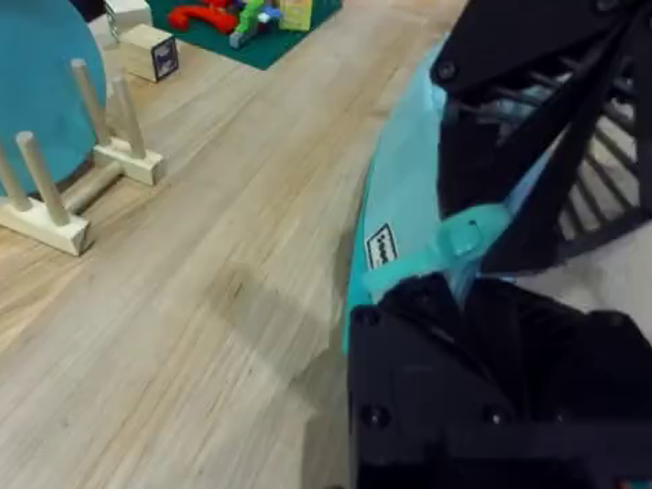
Input: Does the spot at (643, 281) lie farther from the camera than the spot at (548, 109)? Yes or no?
Output: Yes
Input: Give me the direct distance from the spot at (643, 281) to the spot at (253, 431). I need it in cm.
Output: 25.9
Input: How far apart are the spot at (243, 440) and the spot at (143, 436) in real space, point to point (cm)?
Output: 4.4
Input: How far into the scene is the spot at (253, 431), counting from the camera (cm)?
Output: 22.6
Input: I want to know how far the spot at (243, 440) is from the camera. I need it in cm.
Output: 22.3
Input: Camera distance of the spot at (492, 222) (cm)?
Output: 16.9
